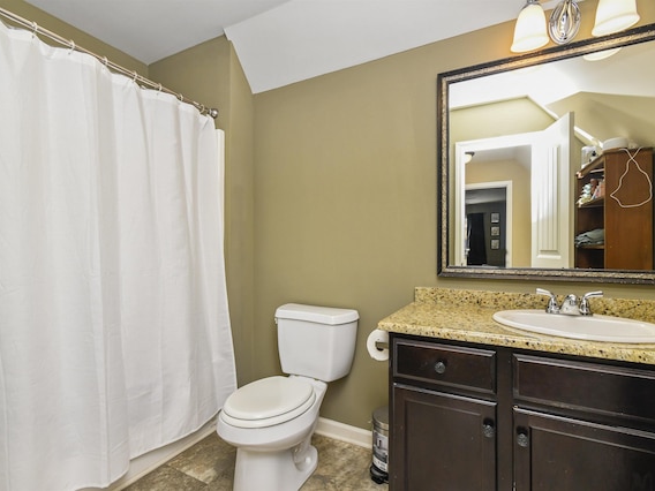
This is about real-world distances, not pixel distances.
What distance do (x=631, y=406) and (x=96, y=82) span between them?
7.12ft

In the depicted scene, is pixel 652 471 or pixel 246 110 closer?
pixel 652 471

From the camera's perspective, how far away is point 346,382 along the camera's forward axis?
77.9 inches

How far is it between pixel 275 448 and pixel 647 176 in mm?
1792

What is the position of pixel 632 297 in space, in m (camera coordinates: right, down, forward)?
(1.19, 0.21, 1.36)

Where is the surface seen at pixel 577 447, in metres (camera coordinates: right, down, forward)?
(0.73, 0.60, 1.03)

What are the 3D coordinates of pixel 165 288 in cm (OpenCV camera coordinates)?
(-81, 22, 173)

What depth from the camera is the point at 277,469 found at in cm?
148

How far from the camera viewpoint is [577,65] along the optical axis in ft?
4.73

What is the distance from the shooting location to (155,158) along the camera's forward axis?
1708mm

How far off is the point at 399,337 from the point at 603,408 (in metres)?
0.61

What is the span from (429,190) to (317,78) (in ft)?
3.12

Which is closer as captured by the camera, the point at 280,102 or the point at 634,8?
the point at 634,8

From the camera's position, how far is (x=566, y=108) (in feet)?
4.81

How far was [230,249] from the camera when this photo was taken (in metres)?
2.07

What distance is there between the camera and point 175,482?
5.36ft

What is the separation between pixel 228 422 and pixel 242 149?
1538 mm

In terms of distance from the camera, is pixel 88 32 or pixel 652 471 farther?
pixel 88 32

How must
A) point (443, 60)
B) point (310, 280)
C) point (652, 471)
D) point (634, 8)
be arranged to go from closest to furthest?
point (652, 471)
point (634, 8)
point (443, 60)
point (310, 280)

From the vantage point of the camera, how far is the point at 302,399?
1.52 meters

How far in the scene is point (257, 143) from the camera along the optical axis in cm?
225

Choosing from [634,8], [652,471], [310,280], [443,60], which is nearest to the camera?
[652,471]

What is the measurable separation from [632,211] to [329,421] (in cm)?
179
